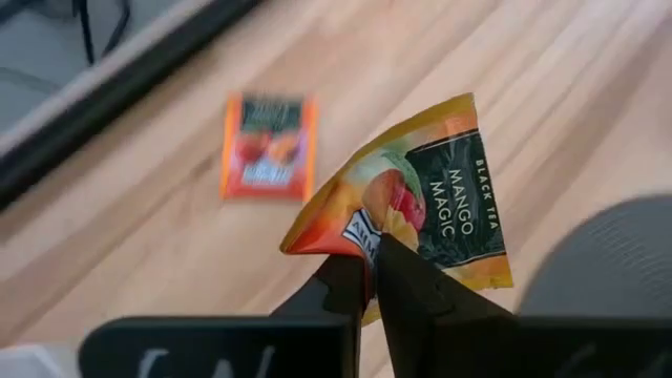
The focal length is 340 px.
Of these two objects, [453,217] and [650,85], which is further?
[650,85]

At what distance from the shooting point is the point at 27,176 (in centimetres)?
21.5

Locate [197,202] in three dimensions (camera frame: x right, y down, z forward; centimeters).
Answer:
(-9.5, 0.7, 23.0)

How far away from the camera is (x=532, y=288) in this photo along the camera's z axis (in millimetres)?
245

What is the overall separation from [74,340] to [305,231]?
21.1 cm

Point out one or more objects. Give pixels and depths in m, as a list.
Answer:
- sachet [420, 200]: 0.103 m

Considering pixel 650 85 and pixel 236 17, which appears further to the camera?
pixel 650 85

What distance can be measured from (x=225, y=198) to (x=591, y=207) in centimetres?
27.7

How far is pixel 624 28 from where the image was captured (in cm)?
29.5

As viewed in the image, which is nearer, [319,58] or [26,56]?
[319,58]

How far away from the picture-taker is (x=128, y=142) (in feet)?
0.759

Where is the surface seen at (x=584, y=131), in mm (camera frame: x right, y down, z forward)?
(200, -49, 274)

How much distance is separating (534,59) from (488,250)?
0.245m

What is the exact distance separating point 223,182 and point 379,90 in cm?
13.3

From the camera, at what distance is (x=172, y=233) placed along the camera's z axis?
0.738 feet

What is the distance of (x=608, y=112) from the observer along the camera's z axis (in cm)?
27.9

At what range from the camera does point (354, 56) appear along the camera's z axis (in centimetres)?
26.1

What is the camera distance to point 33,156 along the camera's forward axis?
21.2 centimetres
